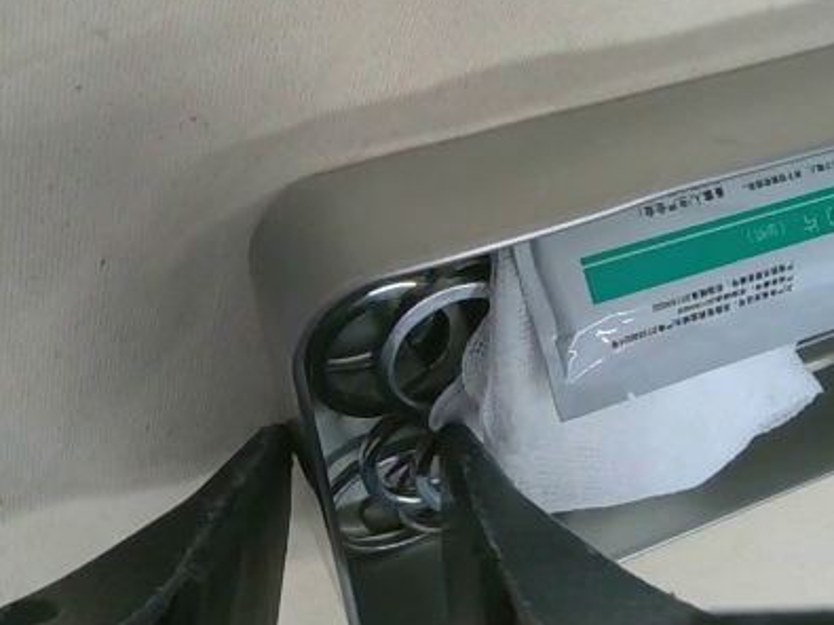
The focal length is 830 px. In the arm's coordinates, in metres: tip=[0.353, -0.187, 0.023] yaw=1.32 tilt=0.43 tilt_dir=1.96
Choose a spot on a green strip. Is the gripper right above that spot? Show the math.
Green strip: at (645, 264)
Going straight down, the gripper lands at: (367, 434)
Offset right in the picture: about 0.043 m
Offset up in the picture: about 0.035 m
Picture right, in the arm's axes = (cos(yaw), sin(yaw)) = (cos(1.32), sin(1.32)) = (0.248, 0.969)
Picture up, in the arm's axes = (-sin(yaw), cos(yaw)) = (-0.969, 0.248)
Move = offset right * picture right + offset up * picture up = 0.043 * (0.248, 0.969) + 0.035 * (-0.969, 0.248) = (-0.023, 0.050) m
Target = tip + move = (0.353, -0.187) + (-0.023, 0.050) = (0.330, -0.137) m
Distance to move = sqrt((-0.023)^2 + 0.050^2) = 0.055 m
Lined up (within 0.02 m)? 0.055 >= 0.02, so no
